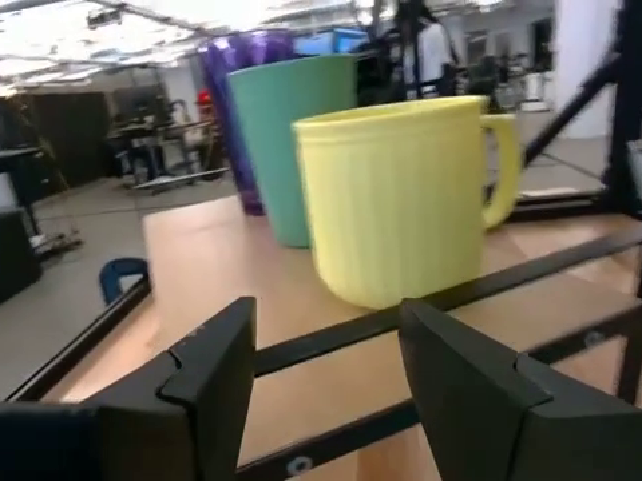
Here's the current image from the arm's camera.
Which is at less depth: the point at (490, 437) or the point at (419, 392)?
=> point at (490, 437)
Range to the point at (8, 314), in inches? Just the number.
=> 106.4
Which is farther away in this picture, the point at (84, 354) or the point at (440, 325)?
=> point at (84, 354)
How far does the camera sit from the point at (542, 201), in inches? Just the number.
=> 30.7
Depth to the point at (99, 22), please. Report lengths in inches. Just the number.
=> 187.8
